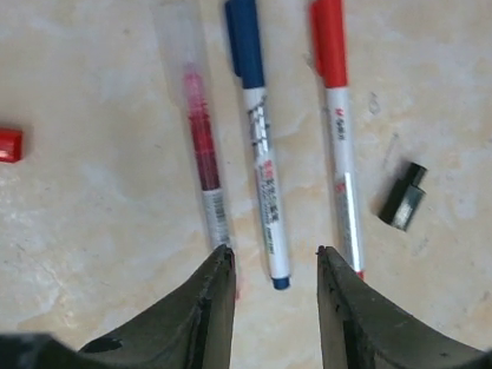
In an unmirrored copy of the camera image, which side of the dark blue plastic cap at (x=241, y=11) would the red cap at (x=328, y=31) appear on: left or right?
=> right
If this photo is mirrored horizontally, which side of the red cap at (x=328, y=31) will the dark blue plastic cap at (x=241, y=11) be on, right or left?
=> right
